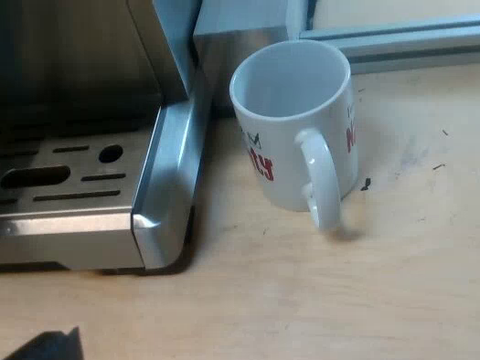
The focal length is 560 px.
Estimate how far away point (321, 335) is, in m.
0.357
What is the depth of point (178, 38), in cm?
42.8
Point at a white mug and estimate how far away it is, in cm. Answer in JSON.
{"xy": [295, 128], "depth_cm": 35.4}
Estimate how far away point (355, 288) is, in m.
0.374
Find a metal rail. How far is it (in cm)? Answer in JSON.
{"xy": [428, 41], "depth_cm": 48.3}
